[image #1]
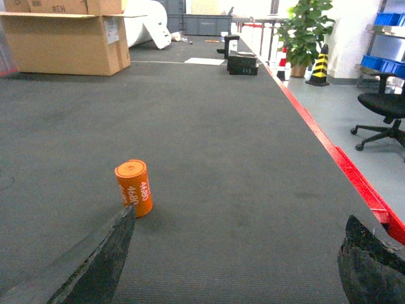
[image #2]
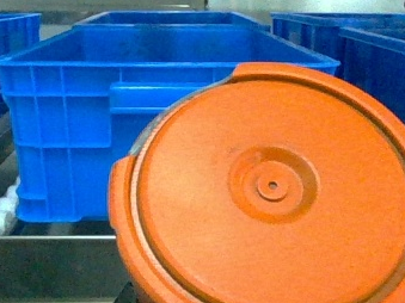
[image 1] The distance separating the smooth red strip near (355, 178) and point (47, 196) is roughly 0.580 m.
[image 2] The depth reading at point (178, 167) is 0.066 m.
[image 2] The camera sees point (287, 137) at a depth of 0.068 m.
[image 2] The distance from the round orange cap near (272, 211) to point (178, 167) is 0.014 m.
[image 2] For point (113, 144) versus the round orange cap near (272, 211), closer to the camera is the round orange cap near (272, 211).
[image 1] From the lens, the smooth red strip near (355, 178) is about 0.513 m away.
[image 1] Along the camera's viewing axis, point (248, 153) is 0.586 m out.
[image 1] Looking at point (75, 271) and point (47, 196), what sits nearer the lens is point (75, 271).
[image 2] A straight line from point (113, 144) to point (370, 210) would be 0.403 m long.
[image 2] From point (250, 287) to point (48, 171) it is 0.430 m.
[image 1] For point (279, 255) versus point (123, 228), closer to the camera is point (123, 228).
